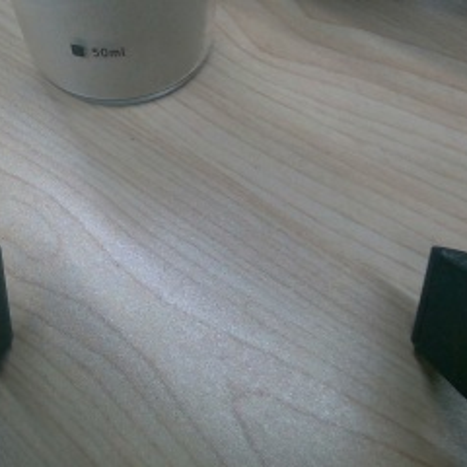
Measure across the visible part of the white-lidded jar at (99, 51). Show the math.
Real size ≈ 5.2 cm
Endpoints: (32, 51), (207, 51)
Size in pixels = 207 - 32 = 175 px
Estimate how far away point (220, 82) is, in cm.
13.1
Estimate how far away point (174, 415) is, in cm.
8.7
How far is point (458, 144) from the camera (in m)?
0.12
